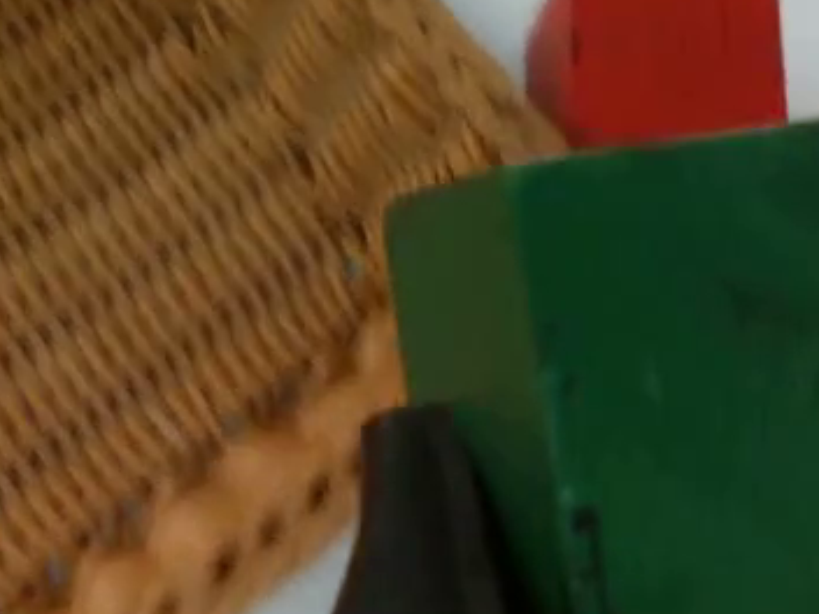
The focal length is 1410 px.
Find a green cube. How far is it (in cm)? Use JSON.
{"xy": [708, 357], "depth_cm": 8.6}
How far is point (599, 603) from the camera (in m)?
0.084
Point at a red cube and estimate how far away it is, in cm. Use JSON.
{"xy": [654, 47], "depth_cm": 32.6}
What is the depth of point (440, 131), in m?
0.310
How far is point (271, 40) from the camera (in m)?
0.347
